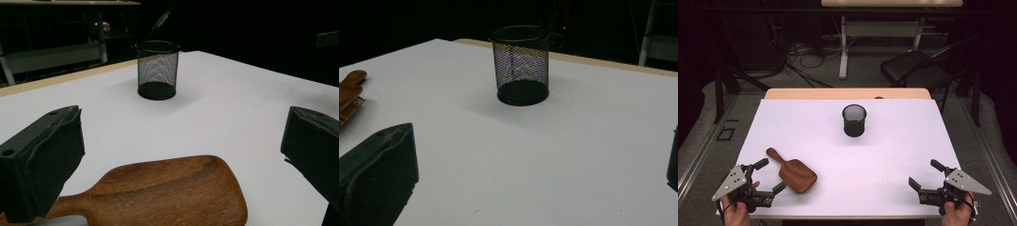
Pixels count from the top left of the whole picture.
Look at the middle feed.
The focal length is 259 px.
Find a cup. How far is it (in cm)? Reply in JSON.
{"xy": [522, 64], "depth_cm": 34.9}
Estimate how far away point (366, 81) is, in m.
0.500
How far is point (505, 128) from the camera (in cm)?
33.4
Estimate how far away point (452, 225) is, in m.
0.215
